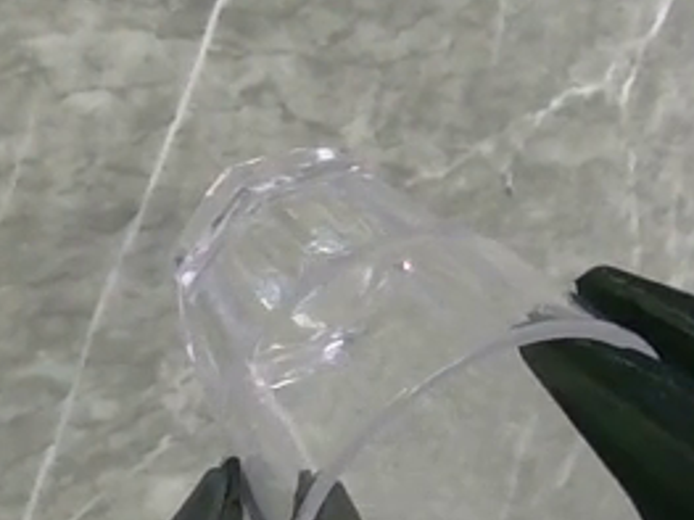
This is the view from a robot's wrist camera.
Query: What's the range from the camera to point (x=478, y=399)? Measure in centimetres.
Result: 43.1
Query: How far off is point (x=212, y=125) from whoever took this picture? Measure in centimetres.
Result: 32.5
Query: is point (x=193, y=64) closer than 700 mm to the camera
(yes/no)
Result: Yes.
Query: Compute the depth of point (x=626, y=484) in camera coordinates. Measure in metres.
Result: 0.148
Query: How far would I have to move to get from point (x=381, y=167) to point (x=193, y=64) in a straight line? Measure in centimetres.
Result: 8.7
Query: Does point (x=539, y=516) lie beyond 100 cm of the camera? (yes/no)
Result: No.
